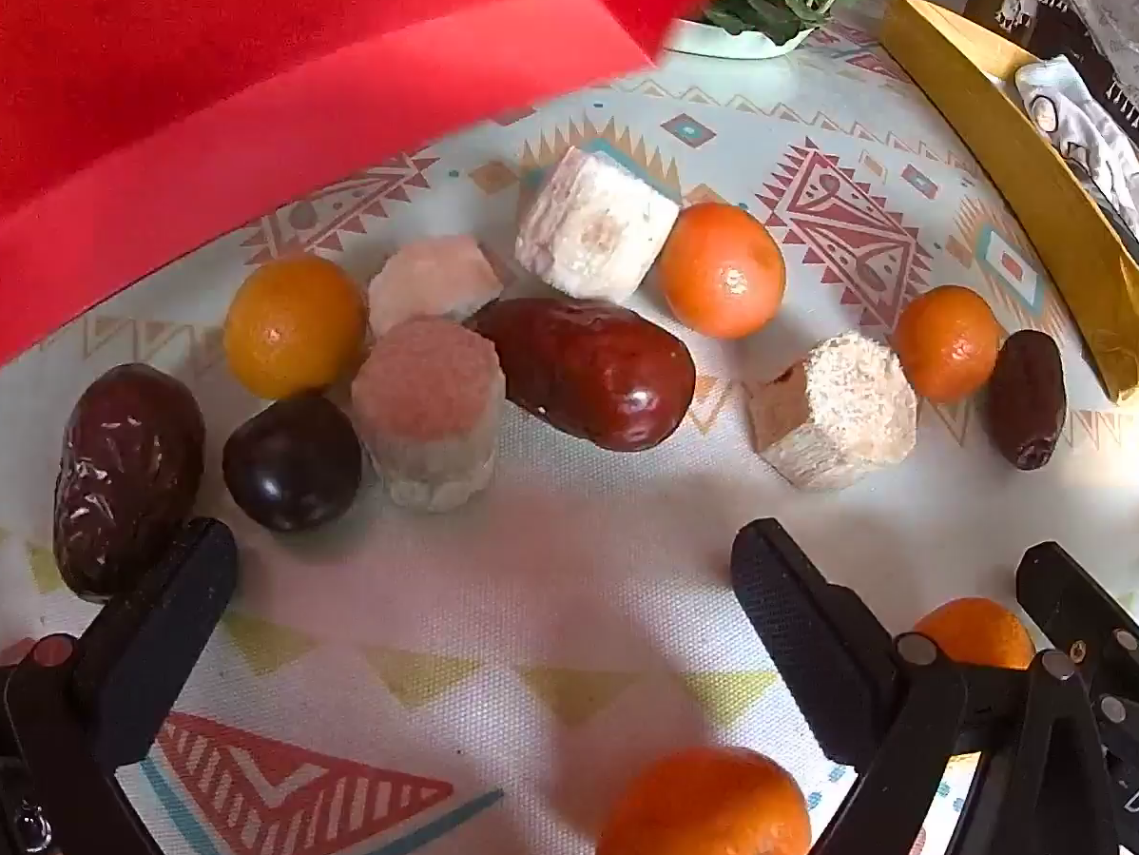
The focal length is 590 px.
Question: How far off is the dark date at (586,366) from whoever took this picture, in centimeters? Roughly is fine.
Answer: Roughly 11 cm from the viewpoint.

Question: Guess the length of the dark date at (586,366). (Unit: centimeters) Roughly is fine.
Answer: It measures roughly 5 cm.

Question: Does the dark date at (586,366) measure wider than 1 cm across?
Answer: Yes.

